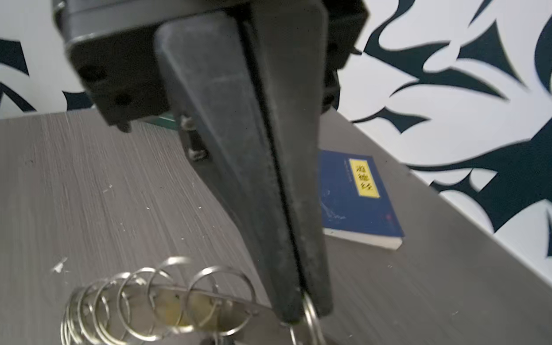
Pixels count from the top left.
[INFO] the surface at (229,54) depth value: 3 inches
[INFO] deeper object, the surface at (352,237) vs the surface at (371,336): the surface at (352,237)
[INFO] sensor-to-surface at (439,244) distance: 19 inches
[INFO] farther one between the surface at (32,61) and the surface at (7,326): the surface at (32,61)
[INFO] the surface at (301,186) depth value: 3 inches
